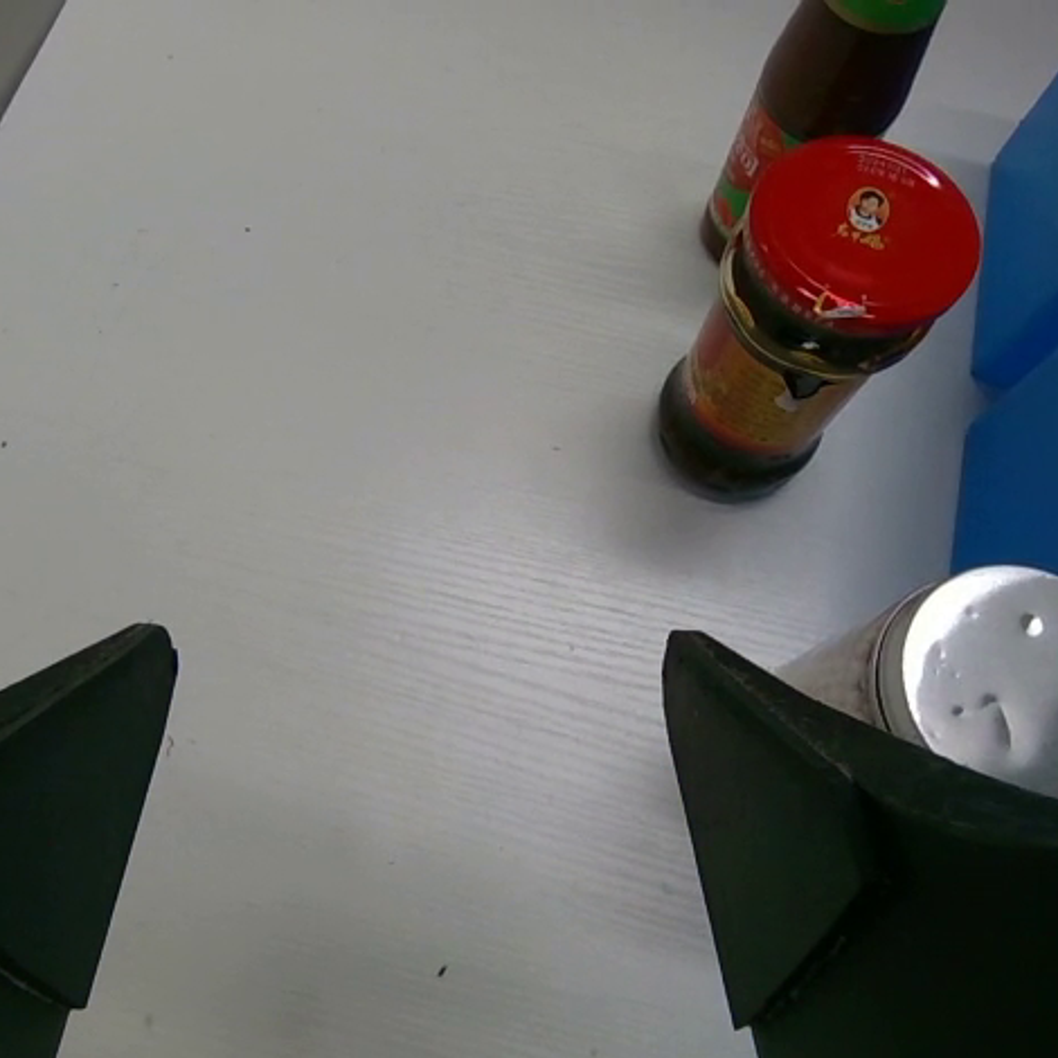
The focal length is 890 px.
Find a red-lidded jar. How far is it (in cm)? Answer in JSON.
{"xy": [854, 248], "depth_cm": 24.6}
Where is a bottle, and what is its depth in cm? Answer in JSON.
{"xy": [838, 73], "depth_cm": 30.1}
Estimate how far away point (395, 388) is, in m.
0.384
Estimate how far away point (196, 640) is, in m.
0.347
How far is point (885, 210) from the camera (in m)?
0.250
